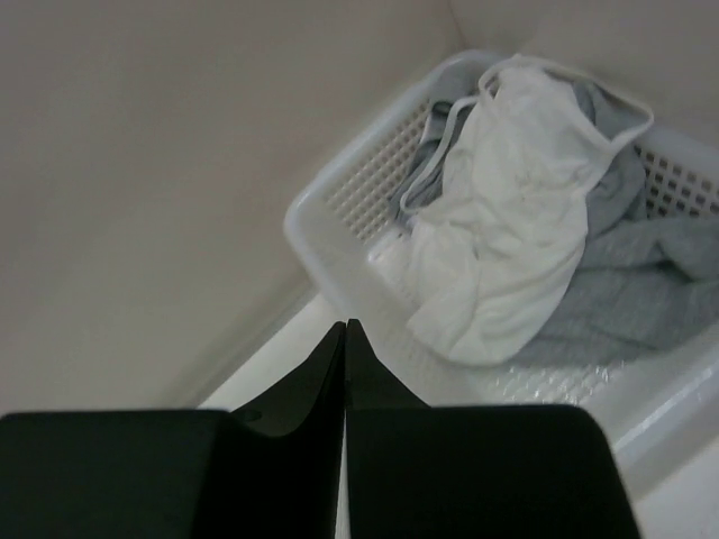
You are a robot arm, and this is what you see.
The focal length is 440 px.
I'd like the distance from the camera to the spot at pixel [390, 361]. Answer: Close to 343 mm.
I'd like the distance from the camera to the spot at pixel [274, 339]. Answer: Close to 530 mm.
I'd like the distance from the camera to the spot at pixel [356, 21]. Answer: Close to 365 mm.
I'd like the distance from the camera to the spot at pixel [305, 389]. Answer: Close to 89 mm.
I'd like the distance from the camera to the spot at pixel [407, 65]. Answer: Close to 419 mm.
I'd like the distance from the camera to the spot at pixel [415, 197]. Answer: Close to 454 mm.
